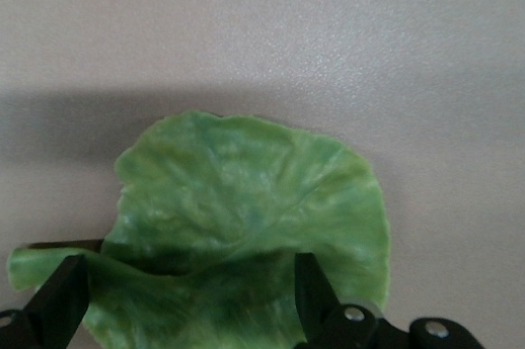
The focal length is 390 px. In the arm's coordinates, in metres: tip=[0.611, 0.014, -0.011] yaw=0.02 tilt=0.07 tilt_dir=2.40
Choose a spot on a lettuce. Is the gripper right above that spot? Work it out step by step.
Lettuce: pixel (240, 237)
Going straight down, the gripper lands at: (191, 263)
Offset right in the image ≈ 0.020 m
Offset up in the image ≈ 0.020 m
Image right, in the arm's axes = (cos(yaw), sin(yaw)) = (cos(0.02), sin(0.02)) = (1.000, 0.020)
Image up, in the arm's axes = (-sin(yaw), cos(yaw)) = (-0.020, 1.000)
Move = offset right × image right + offset up × image up = 0.020 × (1.000, 0.020) + 0.020 × (-0.020, 1.000) = (0.020, 0.020) m
New position = tip + move = (0.611, 0.014) + (0.020, 0.020) = (0.631, 0.034) m
Distance to move = √(0.020² + 0.020²) = 0.028 m
Lined up (within 0.02 m)? 0.028 ≥ 0.02, so no
